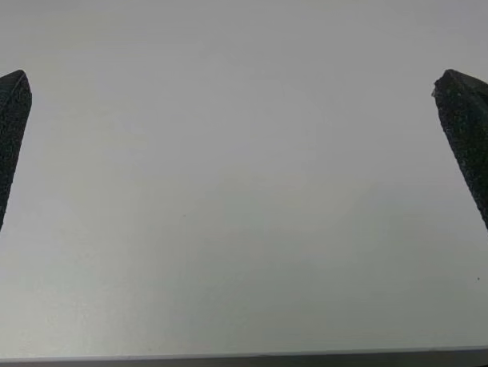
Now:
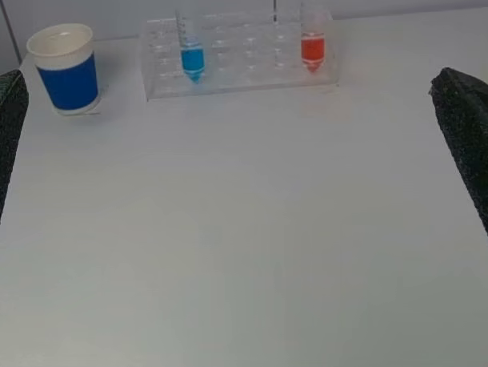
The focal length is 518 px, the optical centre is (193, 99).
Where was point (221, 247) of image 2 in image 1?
[203, 73]
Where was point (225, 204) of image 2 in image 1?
[210, 30]
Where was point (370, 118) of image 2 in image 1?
out of view
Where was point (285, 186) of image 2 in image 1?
[288, 14]
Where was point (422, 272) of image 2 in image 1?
hidden
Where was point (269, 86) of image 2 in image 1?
out of view
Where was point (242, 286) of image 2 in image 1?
[229, 115]
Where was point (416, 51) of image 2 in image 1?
out of view
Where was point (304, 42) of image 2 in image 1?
out of view
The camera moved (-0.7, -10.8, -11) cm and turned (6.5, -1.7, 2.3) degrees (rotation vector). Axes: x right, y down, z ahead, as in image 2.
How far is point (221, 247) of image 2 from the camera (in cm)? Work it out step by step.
Same point in image 1: (203, 73)
Lens distortion: small
With the camera's turn undone = (203, 73) rotated by (-6.5, 1.7, -2.3) degrees = (219, 131)
Parallax in y = 131 - 247 = -116 px
Pixels from centre = 131 - 99 = 32 px
Depth = (focal length · move down - pixels from centre · move ahead) / parallax = (518 · (-10.8) - 32 · (-11)) / (-116) = (-5594.4 - (-352)) / (-116) = -5242.4 / (-116) = 45.2 cm
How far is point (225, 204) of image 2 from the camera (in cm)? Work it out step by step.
Same point in image 1: (210, 30)
Lens distortion: small
With the camera's turn undone = (210, 30) rotated by (-6.5, 1.7, -2.3) degrees = (224, 88)
Parallax in y = 88 - 204 = -116 px
Pixels from centre = 88 - 99 = -11 px
Depth = (focal length · move down - pixels from centre · move ahead) / parallax = (518 · (-10.8) - (-11) · (-11)) / (-116) = (-5594.4 - 121) / (-116) = -5715.4 / (-116) = 49.3 cm
